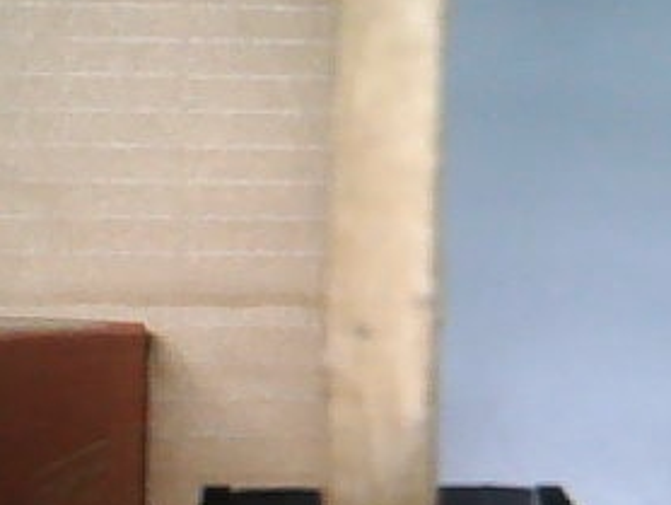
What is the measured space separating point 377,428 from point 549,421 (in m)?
1.28

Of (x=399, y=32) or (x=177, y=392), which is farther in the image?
(x=177, y=392)

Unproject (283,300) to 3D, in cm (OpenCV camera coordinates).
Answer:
(-1.2, 1.1, 27.4)

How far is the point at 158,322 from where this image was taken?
0.27 m

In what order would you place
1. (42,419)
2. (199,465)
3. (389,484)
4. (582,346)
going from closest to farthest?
1. (389,484)
2. (42,419)
3. (199,465)
4. (582,346)

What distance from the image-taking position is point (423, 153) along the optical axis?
3.63 inches

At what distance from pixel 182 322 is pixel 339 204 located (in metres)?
0.18

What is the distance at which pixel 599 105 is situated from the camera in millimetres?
1377

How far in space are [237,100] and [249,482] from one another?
86mm

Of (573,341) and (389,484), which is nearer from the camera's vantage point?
(389,484)

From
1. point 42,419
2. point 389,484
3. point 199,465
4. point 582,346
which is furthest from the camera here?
point 582,346

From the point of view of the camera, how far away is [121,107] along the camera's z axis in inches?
10.73

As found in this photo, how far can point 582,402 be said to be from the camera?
1.09 meters

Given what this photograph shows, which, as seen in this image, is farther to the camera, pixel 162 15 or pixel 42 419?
pixel 162 15

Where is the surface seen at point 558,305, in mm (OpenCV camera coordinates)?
(218, 52, 1157)

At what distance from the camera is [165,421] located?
0.27m

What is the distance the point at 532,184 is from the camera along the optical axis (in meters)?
1.40

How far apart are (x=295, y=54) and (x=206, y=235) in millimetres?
46

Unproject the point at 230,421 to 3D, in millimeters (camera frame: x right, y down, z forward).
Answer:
(-24, 38, 272)

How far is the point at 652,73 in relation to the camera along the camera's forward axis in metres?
1.37

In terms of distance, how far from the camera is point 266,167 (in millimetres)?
273
